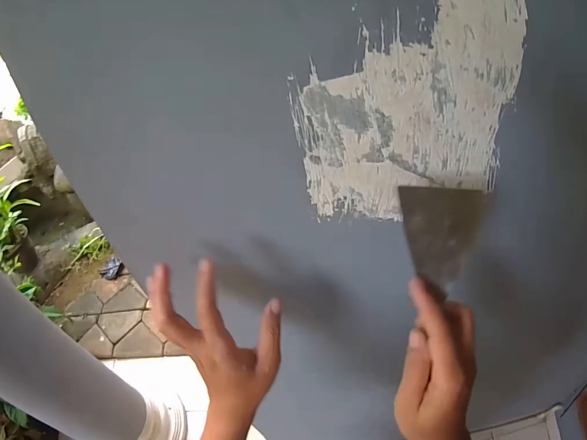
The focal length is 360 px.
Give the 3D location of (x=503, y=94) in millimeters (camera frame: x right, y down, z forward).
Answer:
(168, -105, 235)

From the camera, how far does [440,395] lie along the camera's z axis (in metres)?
0.227

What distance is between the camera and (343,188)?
300mm

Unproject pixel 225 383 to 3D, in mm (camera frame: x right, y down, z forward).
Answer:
(-59, 146, 291)

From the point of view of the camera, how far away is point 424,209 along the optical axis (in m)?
0.254

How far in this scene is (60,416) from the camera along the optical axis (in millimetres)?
881

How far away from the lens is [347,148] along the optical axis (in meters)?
0.271

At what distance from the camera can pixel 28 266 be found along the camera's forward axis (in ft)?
6.280

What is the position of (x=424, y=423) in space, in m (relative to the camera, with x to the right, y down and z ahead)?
(0.107, 0.153, 0.230)

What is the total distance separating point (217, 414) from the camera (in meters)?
0.300

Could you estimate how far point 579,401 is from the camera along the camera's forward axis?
0.872 meters

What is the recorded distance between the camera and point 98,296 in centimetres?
182.9
